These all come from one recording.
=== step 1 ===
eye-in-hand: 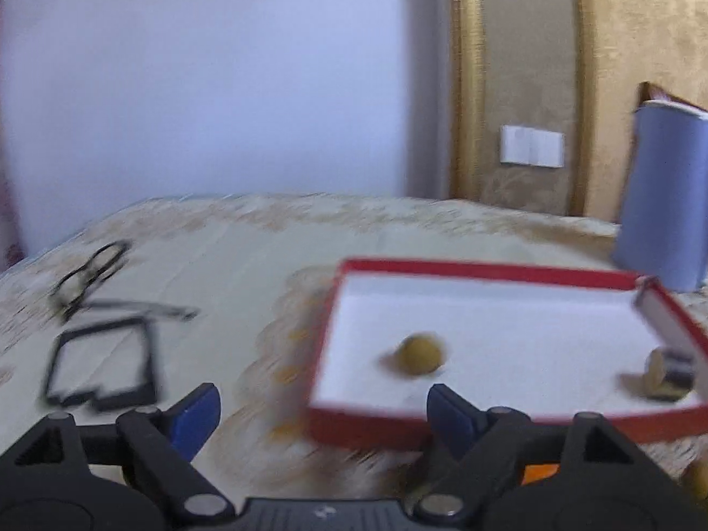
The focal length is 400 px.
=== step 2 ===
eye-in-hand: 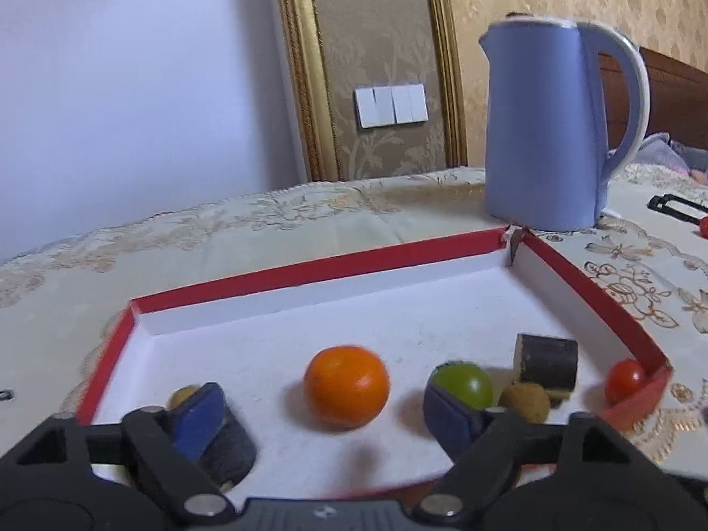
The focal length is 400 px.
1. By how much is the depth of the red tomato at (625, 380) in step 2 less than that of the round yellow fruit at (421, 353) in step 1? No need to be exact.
8 cm
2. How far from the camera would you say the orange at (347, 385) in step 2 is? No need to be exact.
19 cm
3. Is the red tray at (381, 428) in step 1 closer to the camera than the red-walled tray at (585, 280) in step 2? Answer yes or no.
yes
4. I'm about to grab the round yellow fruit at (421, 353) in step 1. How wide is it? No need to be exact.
3 cm
